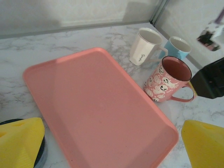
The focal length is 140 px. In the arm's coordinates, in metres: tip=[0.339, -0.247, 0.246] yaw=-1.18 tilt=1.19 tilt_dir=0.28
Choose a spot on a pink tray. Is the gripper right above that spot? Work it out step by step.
Pink tray: at (94, 105)
Where the gripper would land: (81, 166)
Offset right in the image ≈ 0.014 m
Offset up in the image ≈ 0.140 m
Image right, in the arm's axes = (cos(yaw), sin(yaw)) = (cos(-1.18), sin(-1.18)) = (0.381, -0.925)
Image up, in the arm's axes = (-sin(yaw), cos(yaw)) = (0.925, 0.381)
Move = offset right · image right + offset up · image up = 0.014 · (0.381, -0.925) + 0.140 · (0.925, 0.381) = (0.135, 0.040) m
New position = tip + move = (0.339, -0.247) + (0.135, 0.040) = (0.474, -0.207) m
Distance to move = √(0.135² + 0.040²) = 0.141 m
Lined up (within 0.02 m)? 0.141 ≥ 0.02, so no
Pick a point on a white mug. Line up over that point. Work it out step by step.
White mug: at (145, 45)
Where the gripper would land: (81, 166)
Offset right in the image ≈ 0.137 m
Offset up in the image ≈ 0.310 m
Image right, in the arm's axes = (cos(yaw), sin(yaw)) = (cos(-1.18), sin(-1.18)) = (0.381, -0.925)
Image up, in the arm's axes = (-sin(yaw), cos(yaw)) = (0.925, 0.381)
Move = offset right · image right + offset up · image up = 0.137 · (0.381, -0.925) + 0.310 · (0.925, 0.381) = (0.339, -0.009) m
New position = tip + move = (0.339, -0.247) + (0.339, -0.009) = (0.678, -0.256) m
Distance to move = √(0.339² + (-0.009)²) = 0.339 m
Lined up to begin with (within 0.02 m)? 0.339 ≥ 0.02, so no
